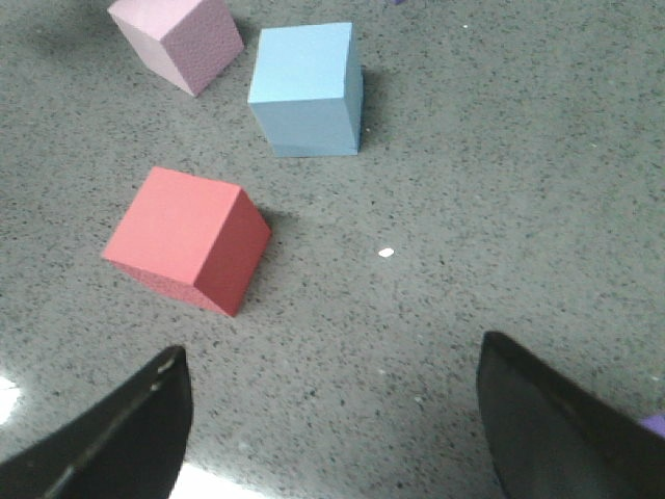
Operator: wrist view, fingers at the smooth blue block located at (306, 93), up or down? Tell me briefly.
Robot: Looks like up.
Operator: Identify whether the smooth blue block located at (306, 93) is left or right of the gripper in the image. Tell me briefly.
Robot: Confirmed: left.
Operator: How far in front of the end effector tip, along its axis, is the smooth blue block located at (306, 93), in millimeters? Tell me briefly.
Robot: Roughly 215 mm ahead of the tips.
